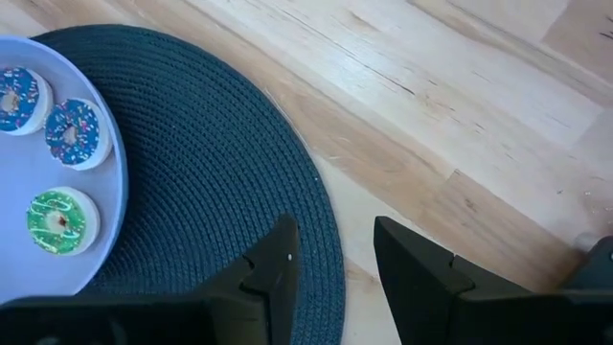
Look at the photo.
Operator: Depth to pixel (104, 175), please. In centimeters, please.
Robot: It's 21.7 centimeters away.
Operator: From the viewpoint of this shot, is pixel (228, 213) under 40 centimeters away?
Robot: yes
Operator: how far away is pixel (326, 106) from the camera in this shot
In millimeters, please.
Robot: Around 202 millimeters.
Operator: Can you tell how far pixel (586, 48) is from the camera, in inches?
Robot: Roughly 6.9 inches from the viewpoint.
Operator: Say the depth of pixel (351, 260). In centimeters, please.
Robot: 20.1 centimeters from the camera.
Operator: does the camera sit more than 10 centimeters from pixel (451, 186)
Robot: yes
